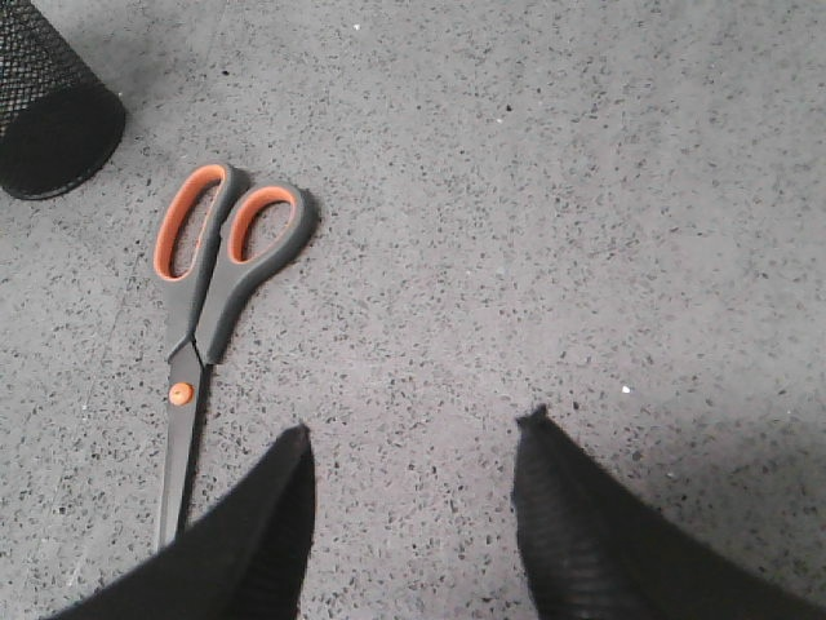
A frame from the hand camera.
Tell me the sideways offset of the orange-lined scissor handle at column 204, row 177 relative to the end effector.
10.6 centimetres to the left.
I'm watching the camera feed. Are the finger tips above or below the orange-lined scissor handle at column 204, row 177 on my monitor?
Below.
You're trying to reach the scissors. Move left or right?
Left.
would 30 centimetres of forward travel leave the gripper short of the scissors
No.
